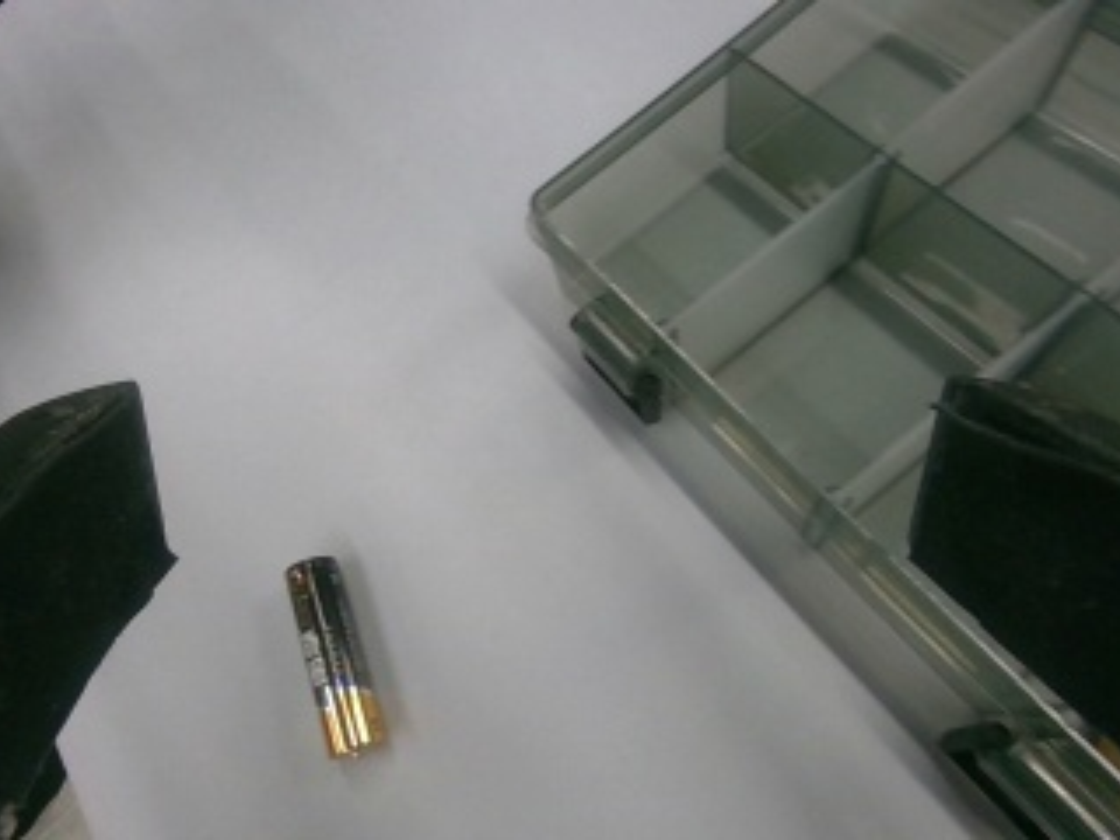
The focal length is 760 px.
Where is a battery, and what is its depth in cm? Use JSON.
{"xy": [348, 705], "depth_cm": 18.1}
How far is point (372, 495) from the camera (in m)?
0.21
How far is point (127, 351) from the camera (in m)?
0.25
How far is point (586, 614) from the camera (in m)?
0.18
